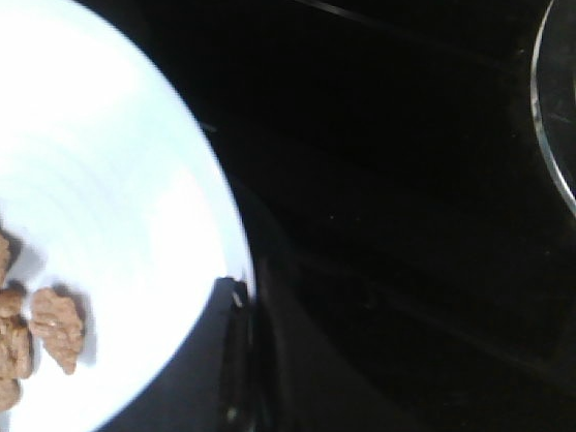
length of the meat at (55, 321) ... 23 mm
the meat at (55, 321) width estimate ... 13 mm
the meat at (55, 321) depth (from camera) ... 151 mm
